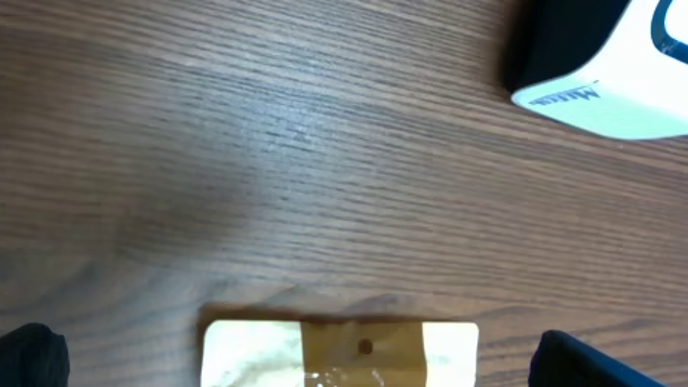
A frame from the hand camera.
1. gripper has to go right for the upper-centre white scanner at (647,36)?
yep
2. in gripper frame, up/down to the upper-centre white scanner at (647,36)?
up 4.3 cm
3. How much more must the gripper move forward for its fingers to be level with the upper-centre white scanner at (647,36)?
11.6 cm
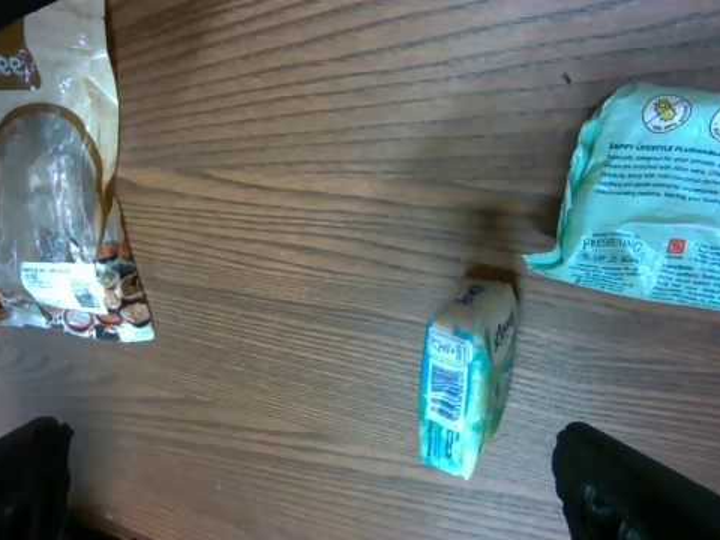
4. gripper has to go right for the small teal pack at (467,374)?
yep
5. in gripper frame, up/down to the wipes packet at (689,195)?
up 2.6 cm
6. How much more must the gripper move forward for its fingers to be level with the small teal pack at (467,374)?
8.2 cm
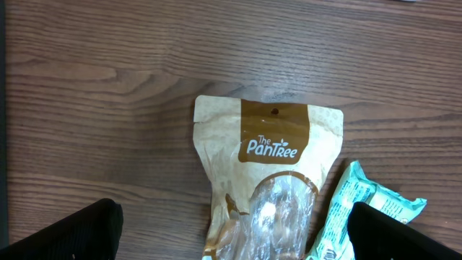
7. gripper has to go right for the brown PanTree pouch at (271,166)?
yep
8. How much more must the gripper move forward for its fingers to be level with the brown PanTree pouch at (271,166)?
11.9 cm
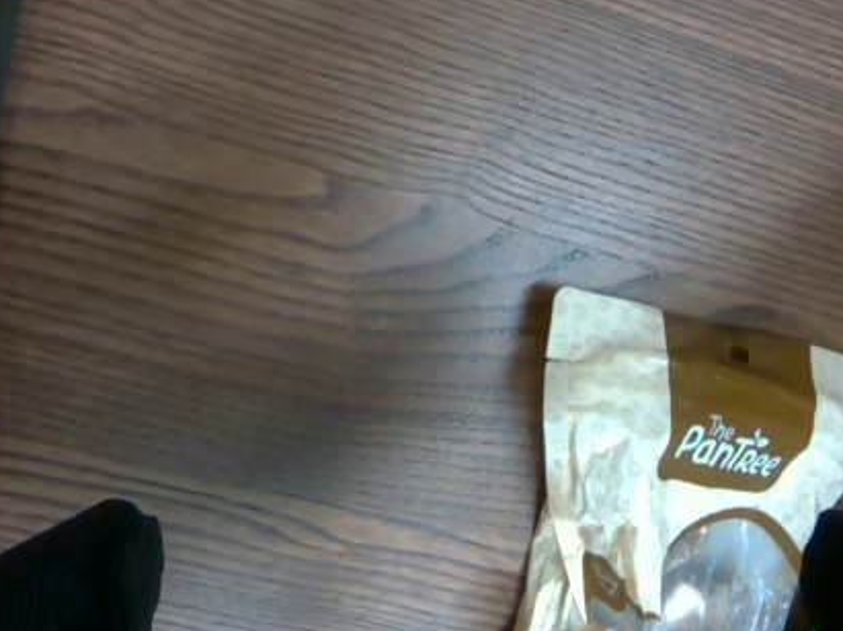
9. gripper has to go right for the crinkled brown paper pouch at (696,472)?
yep
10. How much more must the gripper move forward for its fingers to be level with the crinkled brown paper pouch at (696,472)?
11.9 cm
